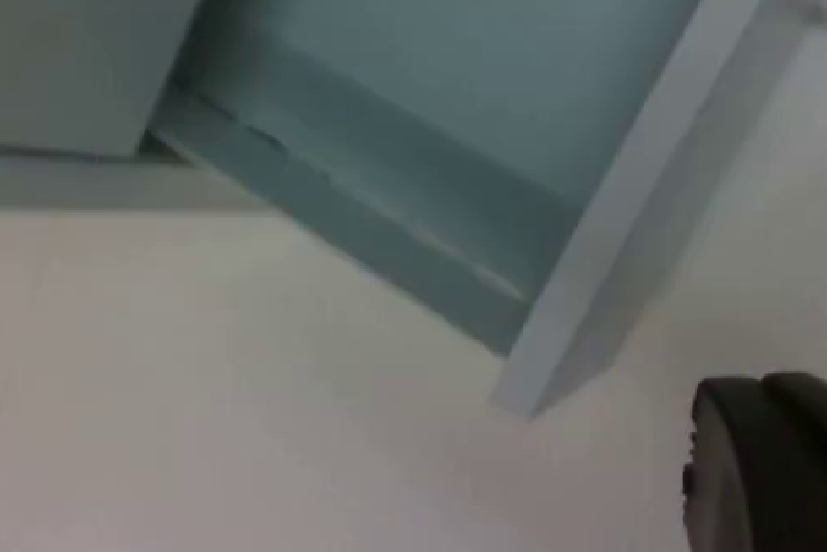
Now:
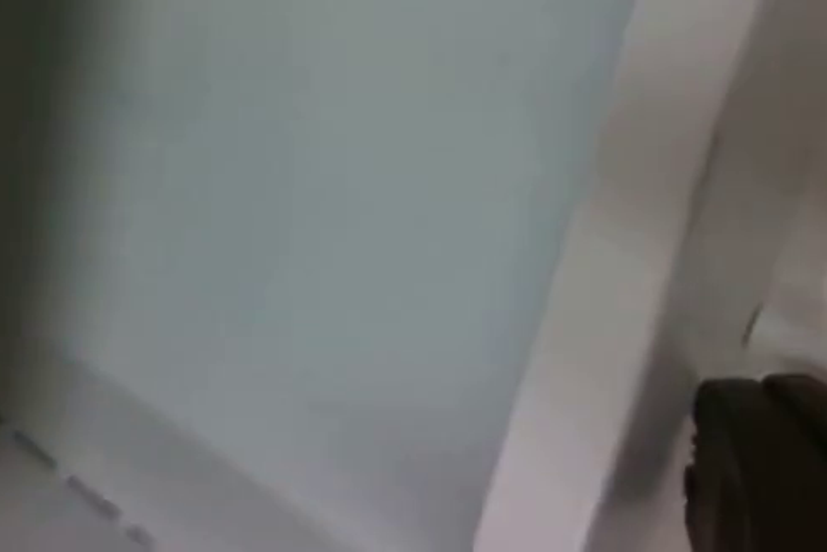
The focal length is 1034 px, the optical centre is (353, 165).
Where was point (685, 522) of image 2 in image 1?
on the gripper
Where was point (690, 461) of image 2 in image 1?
on the gripper
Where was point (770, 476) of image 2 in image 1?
on the gripper
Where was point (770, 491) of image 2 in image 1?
on the gripper
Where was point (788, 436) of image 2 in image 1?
on the gripper
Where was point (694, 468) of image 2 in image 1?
on the gripper
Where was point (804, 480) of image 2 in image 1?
on the gripper
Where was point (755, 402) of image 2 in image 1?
on the gripper
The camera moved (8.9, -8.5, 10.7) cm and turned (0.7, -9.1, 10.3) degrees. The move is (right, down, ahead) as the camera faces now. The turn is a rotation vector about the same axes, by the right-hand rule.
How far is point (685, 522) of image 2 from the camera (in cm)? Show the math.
Same point in image 1: it moves with the camera, so can't triangulate
Estimated depth ≈ 12.4 cm
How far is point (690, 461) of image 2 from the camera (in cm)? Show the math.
Same point in image 1: it moves with the camera, so can't triangulate
Estimated depth ≈ 12.1 cm
